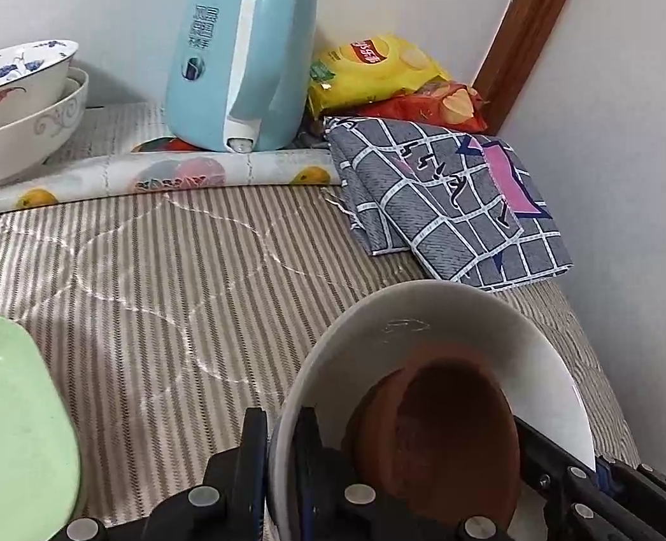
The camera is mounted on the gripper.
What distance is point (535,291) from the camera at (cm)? Point (535,291) sits about 40.3 cm away.
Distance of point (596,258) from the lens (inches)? Looks like 19.0 in.
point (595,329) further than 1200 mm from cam no
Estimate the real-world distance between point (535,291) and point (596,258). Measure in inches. About 7.2 in.
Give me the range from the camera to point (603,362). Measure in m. Somewhere near 0.468 m.
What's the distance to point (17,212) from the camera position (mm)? That's 250 mm.
